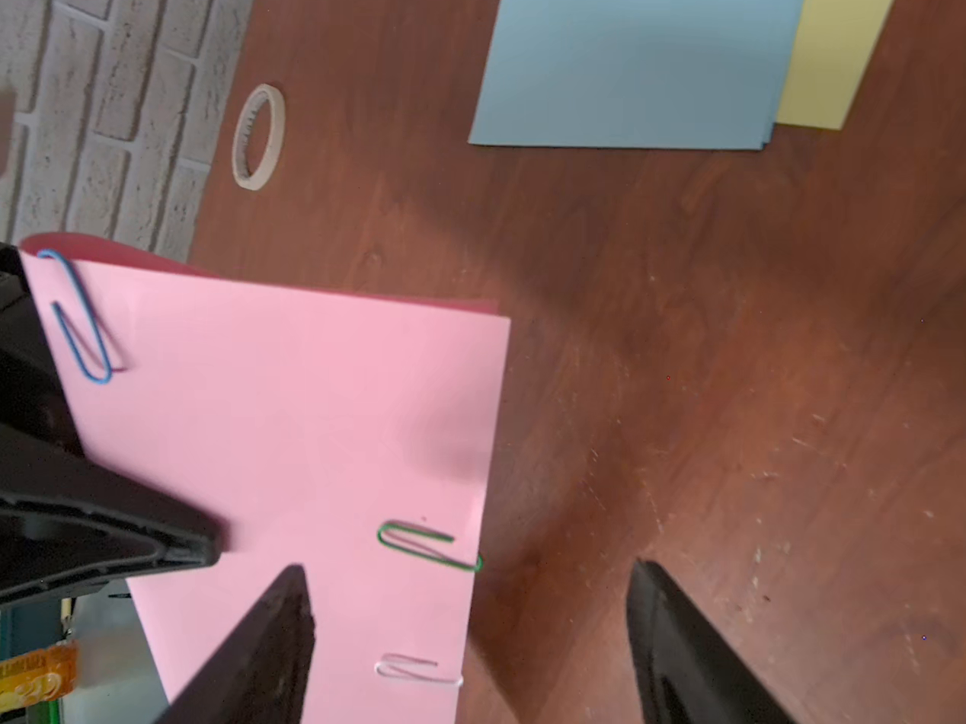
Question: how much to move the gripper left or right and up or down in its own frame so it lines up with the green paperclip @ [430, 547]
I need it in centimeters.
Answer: left by 1.3 cm / down by 3.2 cm

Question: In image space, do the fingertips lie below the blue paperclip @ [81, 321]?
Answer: yes

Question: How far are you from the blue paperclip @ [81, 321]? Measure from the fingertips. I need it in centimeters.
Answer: 11.0 cm

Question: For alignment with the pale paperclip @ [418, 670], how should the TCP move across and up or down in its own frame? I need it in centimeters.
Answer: left by 1.9 cm / down by 8.6 cm

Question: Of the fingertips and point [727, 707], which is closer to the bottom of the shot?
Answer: point [727, 707]

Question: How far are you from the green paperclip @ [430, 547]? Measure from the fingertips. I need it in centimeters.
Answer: 5.0 cm

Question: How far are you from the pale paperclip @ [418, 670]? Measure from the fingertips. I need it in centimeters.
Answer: 9.5 cm

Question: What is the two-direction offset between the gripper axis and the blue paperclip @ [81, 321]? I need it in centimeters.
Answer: left by 9.6 cm / up by 2.9 cm

